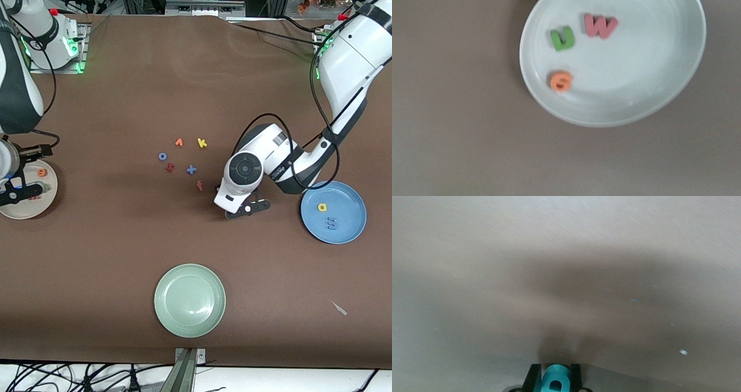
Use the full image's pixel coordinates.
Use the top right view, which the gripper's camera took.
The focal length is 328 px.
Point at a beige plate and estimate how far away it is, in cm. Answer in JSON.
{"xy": [653, 89], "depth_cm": 39.5}
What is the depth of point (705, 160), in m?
0.477
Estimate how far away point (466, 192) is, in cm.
51.3
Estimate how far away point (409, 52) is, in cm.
37.5
